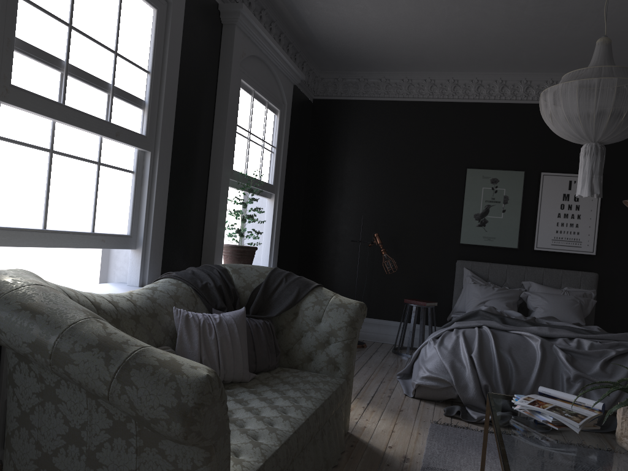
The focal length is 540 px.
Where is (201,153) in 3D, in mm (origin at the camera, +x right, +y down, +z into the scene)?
(-1023, -849, 4945)

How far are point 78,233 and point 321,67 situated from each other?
545cm

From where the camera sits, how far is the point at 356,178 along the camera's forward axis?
805 centimetres

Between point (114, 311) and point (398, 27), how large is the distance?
4894mm

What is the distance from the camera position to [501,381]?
4677 mm

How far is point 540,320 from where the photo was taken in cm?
615

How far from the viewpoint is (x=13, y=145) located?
2.86m

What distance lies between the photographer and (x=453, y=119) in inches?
303

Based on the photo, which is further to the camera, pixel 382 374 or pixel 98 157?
pixel 382 374

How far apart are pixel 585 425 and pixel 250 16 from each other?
4.37m

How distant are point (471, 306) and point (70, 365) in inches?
233

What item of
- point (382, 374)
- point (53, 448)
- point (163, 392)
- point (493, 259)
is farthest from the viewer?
point (493, 259)

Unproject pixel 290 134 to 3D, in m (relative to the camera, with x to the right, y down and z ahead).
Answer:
(-0.32, -1.52, 7.35)

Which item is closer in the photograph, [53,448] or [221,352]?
[53,448]

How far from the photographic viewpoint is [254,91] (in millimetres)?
5807

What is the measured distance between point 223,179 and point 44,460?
3505 mm

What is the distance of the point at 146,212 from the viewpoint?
13.1ft

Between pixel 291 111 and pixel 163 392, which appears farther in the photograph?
pixel 291 111

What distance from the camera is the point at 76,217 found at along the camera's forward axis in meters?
3.38

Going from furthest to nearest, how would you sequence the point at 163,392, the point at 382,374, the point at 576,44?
1. the point at 576,44
2. the point at 382,374
3. the point at 163,392

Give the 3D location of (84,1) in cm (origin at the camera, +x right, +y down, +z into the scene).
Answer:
(-135, -144, 319)

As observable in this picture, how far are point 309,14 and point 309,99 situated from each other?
198 centimetres

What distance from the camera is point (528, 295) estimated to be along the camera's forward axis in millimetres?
6943
